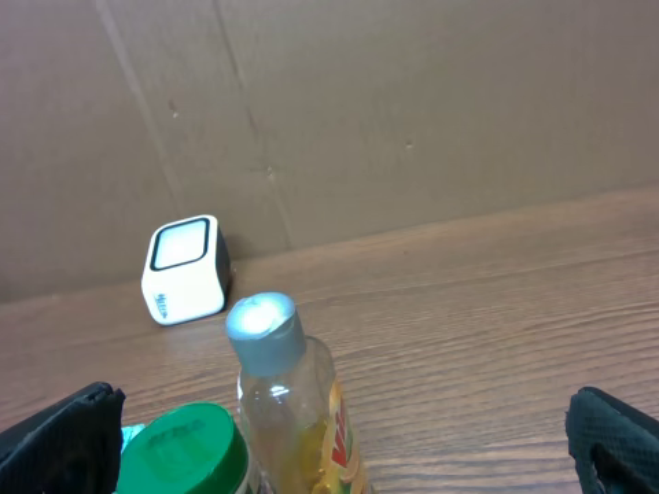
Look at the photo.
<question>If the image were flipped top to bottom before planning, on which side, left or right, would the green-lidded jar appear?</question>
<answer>left</answer>
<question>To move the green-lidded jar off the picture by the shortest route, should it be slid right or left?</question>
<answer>left</answer>
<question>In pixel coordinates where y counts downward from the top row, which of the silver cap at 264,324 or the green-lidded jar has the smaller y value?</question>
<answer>the silver cap</answer>
